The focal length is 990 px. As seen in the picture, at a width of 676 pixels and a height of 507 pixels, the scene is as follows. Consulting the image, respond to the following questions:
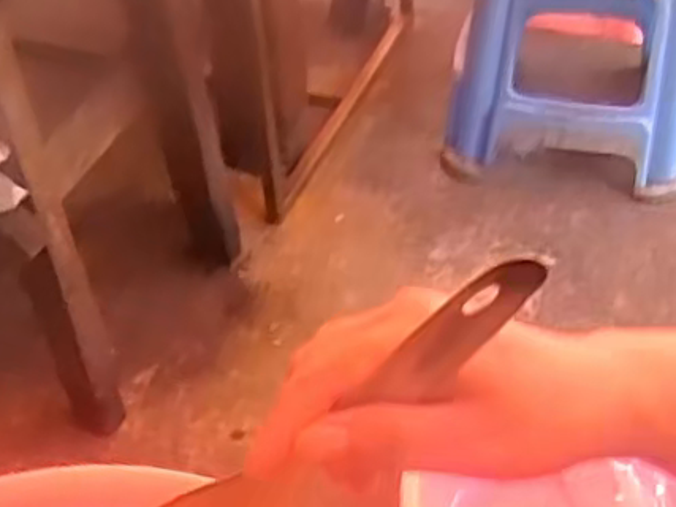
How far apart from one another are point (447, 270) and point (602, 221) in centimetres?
23.7

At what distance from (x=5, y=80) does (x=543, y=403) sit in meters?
0.719

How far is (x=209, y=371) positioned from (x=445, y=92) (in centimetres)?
70.2

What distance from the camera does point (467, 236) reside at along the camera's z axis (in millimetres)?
1401

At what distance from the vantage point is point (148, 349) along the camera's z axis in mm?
1217

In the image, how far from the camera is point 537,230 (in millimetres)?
1440

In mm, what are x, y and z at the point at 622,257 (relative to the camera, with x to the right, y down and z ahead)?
(404, 6, 1398)

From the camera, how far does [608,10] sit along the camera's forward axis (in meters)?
1.631

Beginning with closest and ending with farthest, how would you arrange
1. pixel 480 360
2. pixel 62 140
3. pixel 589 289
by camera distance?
pixel 480 360 → pixel 62 140 → pixel 589 289

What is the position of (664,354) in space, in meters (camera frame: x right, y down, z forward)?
(0.117, 0.036, 0.351)

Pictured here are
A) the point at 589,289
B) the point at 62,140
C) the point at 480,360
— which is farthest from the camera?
the point at 589,289

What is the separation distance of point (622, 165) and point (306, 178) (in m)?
0.450

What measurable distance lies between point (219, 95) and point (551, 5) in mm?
565

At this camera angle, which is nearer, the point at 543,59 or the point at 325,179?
the point at 325,179

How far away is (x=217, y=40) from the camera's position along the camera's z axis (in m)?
1.399

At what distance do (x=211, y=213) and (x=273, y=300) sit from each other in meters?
0.167

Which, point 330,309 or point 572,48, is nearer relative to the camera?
point 330,309

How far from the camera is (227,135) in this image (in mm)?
1563

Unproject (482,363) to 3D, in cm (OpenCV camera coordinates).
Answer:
(4.6, 3.5, 31.5)

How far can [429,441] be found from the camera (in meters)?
0.317

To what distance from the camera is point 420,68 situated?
1738 millimetres

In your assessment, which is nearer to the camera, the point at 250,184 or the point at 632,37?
the point at 250,184

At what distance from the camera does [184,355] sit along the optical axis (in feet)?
4.084
